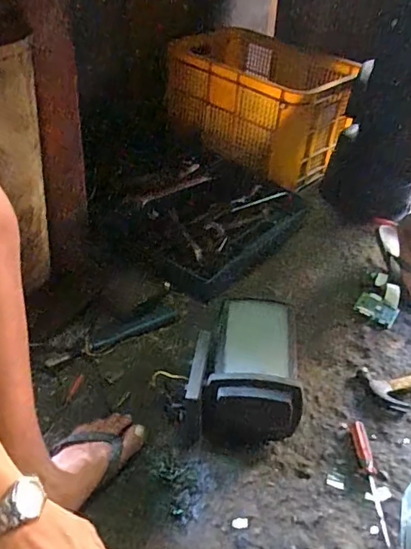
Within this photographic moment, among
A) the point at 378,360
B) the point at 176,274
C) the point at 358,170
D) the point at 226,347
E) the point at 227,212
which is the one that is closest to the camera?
the point at 226,347

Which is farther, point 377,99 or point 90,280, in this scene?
point 377,99

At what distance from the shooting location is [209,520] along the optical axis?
71.7 centimetres

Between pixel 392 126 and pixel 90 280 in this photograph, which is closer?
pixel 90 280

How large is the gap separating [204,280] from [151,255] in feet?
0.432

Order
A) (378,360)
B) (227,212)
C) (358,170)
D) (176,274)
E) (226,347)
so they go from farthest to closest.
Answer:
(358,170)
(227,212)
(176,274)
(378,360)
(226,347)

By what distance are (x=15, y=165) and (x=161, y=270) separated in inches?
15.46

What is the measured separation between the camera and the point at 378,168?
130.8 centimetres

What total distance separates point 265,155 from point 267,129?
2.90 inches

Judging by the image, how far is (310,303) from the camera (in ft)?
3.429

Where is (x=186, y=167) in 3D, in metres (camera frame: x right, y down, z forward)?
(-0.050, -0.285, 1.279)

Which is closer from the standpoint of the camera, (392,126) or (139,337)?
(139,337)

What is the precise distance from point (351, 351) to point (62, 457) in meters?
0.571

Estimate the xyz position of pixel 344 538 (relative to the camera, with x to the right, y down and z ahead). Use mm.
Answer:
(200, 377, 712)

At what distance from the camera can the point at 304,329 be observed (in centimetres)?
100.4

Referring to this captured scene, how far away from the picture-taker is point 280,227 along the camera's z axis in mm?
1179

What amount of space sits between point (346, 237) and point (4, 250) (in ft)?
2.921

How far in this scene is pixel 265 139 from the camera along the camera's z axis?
1.316 metres

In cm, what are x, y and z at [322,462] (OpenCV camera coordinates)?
(18.7, 29.9, 79.1)

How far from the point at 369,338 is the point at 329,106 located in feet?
2.043

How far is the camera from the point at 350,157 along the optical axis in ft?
4.395

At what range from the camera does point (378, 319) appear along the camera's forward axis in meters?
1.027

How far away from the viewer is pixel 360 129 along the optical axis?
1271mm
